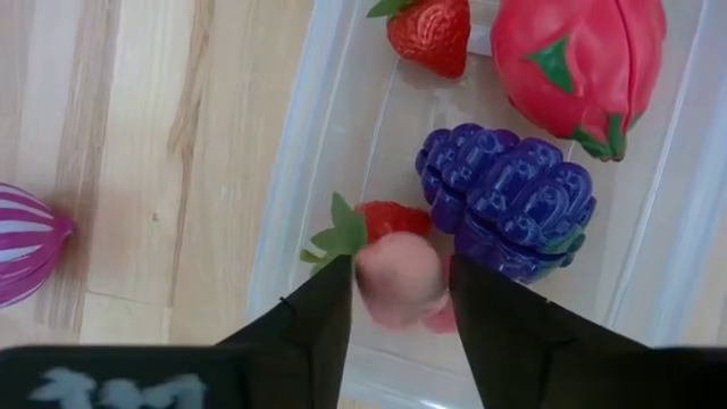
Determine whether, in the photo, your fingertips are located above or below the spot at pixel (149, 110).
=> The fingertips appear below the spot at pixel (149, 110) in the photo.
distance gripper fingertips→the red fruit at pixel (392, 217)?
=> About 3.0 centimetres from the red fruit at pixel (392, 217).
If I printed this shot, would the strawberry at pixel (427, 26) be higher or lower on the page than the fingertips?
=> The strawberry at pixel (427, 26) is higher in the shot.
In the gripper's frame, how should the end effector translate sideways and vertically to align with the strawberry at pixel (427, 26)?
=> The alignment correction needed for the strawberry at pixel (427, 26) in the tool frame is 1.2 centimetres right and 7.0 centimetres up.
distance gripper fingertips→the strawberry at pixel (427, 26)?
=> About 8.7 centimetres from the strawberry at pixel (427, 26).
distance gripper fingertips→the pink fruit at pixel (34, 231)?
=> About 15.6 centimetres from the pink fruit at pixel (34, 231).
